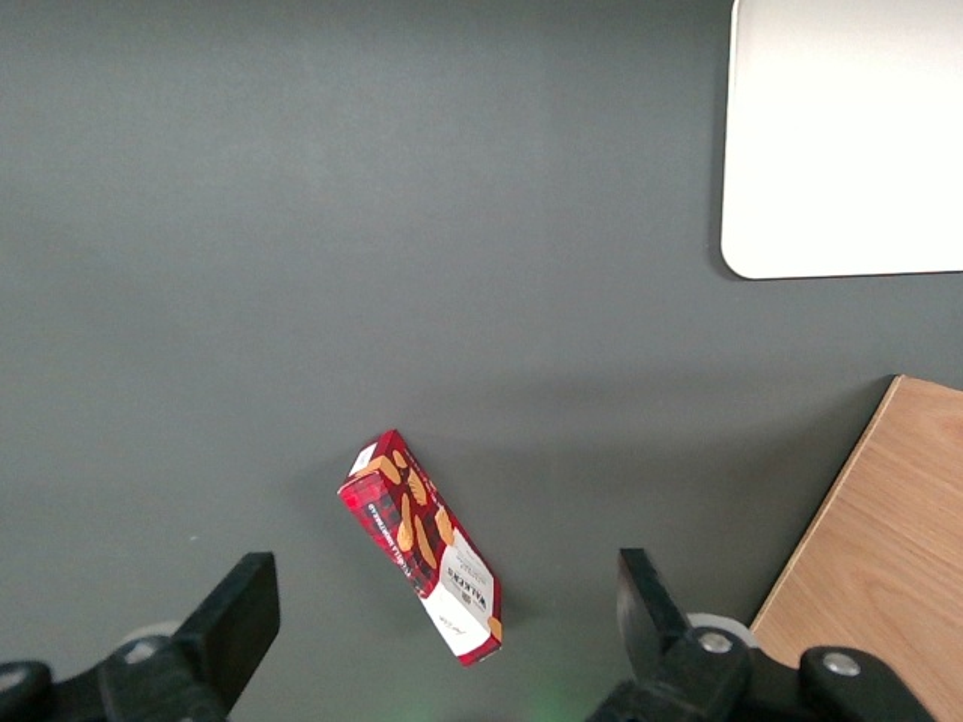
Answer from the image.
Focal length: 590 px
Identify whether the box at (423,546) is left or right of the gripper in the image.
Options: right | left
left
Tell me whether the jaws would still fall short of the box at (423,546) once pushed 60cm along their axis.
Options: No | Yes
No
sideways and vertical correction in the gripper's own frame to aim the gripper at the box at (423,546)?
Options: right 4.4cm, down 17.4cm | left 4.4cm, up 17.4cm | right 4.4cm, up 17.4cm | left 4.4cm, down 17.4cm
left 4.4cm, down 17.4cm
